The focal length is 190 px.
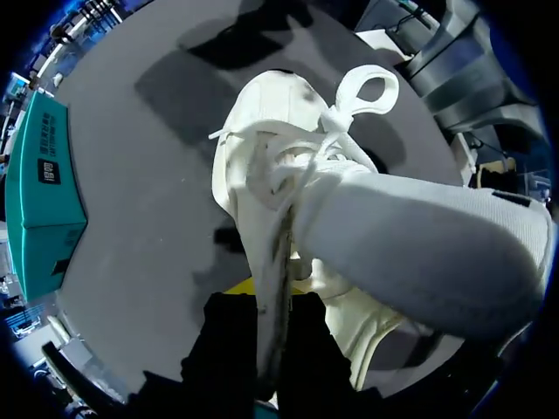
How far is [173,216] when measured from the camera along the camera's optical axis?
0.663ft

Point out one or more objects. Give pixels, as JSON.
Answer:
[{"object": "white shoe", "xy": [261, 113]}]

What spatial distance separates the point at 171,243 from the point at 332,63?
1.146ft

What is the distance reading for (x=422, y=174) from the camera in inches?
8.64

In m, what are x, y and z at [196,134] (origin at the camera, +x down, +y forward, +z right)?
(-0.093, 0.204, -0.096)

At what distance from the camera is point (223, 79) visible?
20.5 centimetres

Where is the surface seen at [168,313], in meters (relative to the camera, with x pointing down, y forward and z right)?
(0.148, 0.200, -0.150)

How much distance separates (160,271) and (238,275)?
0.108 meters

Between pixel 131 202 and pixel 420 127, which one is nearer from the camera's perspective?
pixel 131 202

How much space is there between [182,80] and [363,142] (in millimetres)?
277

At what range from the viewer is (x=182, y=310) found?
202 mm

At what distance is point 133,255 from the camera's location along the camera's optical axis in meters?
0.198

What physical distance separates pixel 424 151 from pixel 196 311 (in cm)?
42.1

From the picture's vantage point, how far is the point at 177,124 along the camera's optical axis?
7.95 inches

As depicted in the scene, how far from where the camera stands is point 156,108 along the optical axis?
0.200 metres

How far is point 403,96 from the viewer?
0.720 feet
